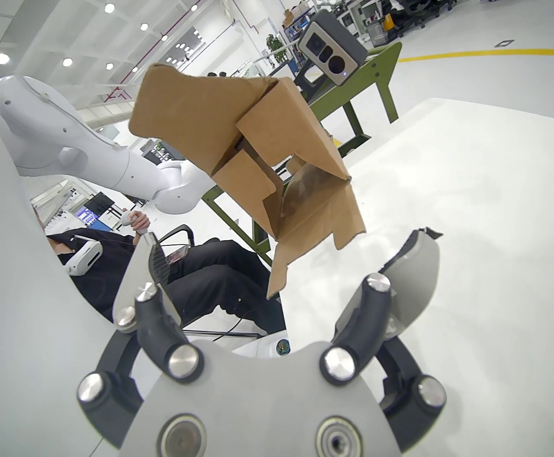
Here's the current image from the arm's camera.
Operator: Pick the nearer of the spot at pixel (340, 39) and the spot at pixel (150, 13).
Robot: The spot at pixel (340, 39).
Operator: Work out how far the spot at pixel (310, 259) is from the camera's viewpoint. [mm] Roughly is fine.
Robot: 463 millimetres.
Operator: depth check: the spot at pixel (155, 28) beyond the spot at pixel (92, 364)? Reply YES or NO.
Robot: YES.
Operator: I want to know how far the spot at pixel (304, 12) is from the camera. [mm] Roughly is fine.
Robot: 4327 millimetres.
